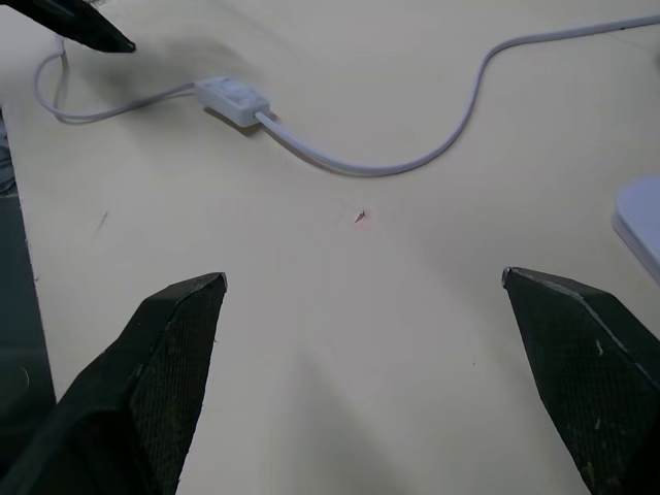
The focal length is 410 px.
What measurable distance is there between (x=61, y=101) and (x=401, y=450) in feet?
1.217

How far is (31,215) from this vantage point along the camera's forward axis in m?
0.258

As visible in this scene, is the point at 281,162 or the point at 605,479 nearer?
the point at 605,479

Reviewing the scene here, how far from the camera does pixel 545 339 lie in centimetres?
8.3

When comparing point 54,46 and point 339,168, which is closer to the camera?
point 339,168

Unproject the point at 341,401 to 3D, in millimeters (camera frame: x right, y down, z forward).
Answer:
(7, 58, 154)

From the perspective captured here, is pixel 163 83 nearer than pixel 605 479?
No

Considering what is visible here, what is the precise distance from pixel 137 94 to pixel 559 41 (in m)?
0.326

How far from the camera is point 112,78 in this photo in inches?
13.54

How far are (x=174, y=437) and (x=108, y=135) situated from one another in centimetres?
29.0

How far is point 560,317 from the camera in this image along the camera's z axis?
0.077m

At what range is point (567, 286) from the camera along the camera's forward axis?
79mm

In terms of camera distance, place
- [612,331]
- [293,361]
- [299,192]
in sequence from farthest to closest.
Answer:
[299,192], [293,361], [612,331]

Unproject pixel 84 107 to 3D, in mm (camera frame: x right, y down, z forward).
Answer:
(-194, -113, 326)

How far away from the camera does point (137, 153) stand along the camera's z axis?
0.922ft

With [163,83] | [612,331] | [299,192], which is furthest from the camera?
[163,83]

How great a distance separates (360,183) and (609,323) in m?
0.180

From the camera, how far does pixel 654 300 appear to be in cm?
17.6

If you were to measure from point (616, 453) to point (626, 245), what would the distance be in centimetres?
17.0

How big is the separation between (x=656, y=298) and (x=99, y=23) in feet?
1.189

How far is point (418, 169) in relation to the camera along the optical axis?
238mm

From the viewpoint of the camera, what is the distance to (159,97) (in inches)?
12.25

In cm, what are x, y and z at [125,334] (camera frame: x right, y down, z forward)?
(-3.3, 1.4, 6.7)
